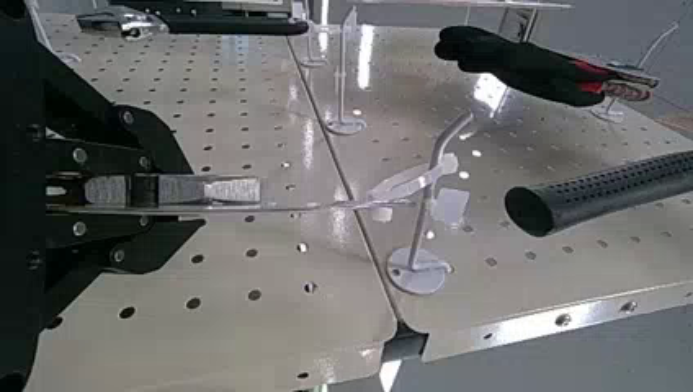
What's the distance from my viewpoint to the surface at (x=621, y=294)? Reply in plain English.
In camera coordinates, the surface at (x=621, y=294) has a depth of 20.6 centimetres.

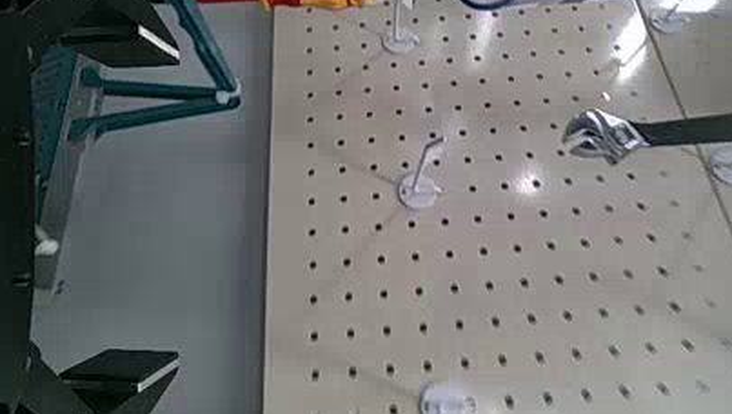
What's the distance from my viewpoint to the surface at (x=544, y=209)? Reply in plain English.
In camera coordinates, the surface at (x=544, y=209) has a depth of 34.2 centimetres.

